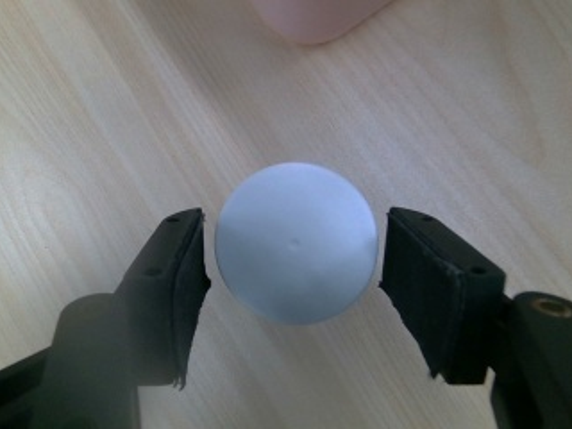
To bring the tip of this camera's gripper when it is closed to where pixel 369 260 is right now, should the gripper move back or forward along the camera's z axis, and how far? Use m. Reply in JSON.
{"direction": "back", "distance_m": 0.024}

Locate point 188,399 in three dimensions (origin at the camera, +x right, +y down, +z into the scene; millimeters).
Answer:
(-40, 75, 155)

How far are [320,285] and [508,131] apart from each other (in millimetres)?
102

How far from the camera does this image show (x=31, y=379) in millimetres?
59

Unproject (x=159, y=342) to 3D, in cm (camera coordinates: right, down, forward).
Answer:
(-2.4, 2.4, 7.1)

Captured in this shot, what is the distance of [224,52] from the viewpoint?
0.15 meters

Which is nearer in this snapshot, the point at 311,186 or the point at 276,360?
the point at 311,186

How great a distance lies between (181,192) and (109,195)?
0.03m

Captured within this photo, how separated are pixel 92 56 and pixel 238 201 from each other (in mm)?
105

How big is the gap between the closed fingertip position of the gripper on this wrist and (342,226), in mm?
24

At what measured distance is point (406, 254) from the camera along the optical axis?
0.298ft

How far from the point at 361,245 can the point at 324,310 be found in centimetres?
1.9

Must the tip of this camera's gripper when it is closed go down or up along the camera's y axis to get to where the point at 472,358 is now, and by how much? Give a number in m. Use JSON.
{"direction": "down", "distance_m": 0.020}

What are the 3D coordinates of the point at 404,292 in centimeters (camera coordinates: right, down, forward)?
(2.7, 1.8, 9.2)

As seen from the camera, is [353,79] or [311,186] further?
[353,79]

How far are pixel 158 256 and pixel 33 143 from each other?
0.381 ft

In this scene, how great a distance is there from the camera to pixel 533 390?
5.7 cm

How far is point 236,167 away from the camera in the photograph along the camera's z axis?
151 millimetres

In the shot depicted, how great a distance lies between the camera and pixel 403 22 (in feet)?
0.48

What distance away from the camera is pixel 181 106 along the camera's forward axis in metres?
0.15

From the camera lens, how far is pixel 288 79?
14.9 cm

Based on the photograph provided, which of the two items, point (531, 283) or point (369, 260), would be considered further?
point (531, 283)

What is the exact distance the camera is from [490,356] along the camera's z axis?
0.07m

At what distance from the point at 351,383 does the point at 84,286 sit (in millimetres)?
114

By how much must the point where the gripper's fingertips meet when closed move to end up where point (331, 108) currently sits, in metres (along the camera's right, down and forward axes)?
(0.016, -0.047, 0.037)
